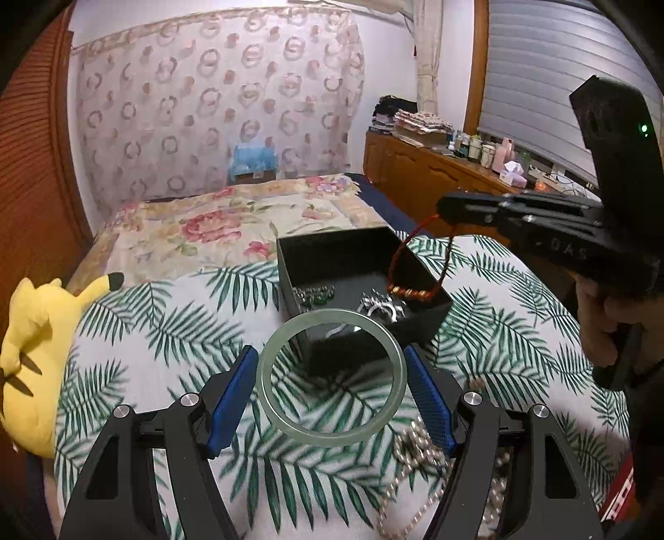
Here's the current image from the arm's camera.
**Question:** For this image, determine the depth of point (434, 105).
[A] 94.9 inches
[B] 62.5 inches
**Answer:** B

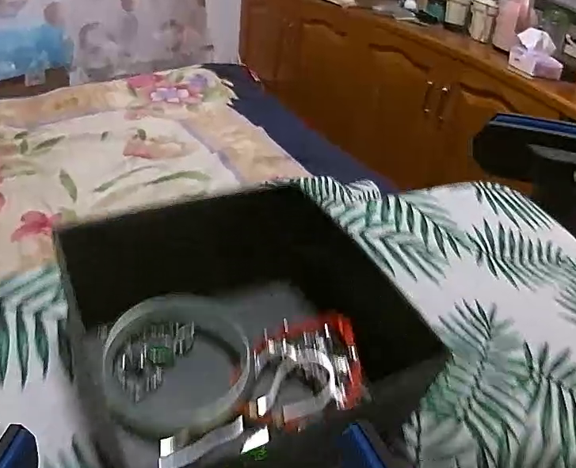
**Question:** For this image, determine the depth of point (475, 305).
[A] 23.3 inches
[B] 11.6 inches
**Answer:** B

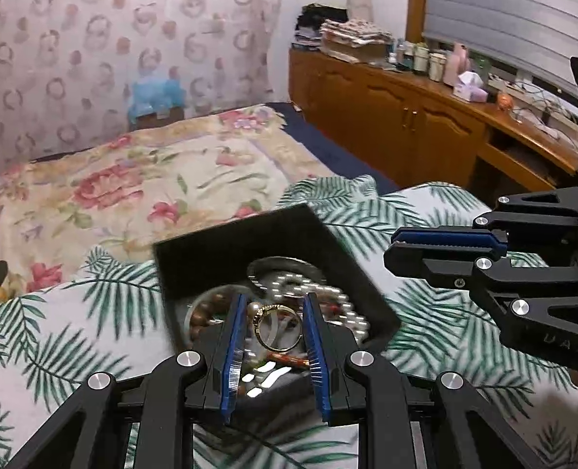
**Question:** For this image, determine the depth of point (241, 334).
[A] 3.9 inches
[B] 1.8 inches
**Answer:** A

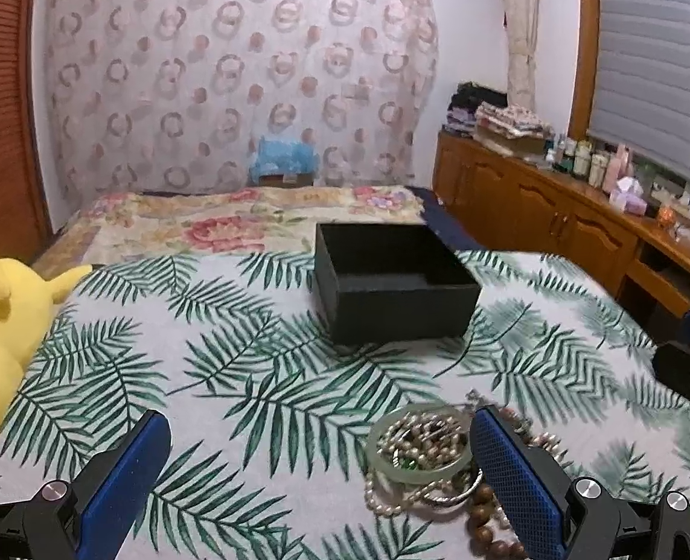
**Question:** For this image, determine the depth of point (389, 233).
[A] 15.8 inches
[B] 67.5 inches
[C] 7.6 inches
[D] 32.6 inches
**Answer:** A

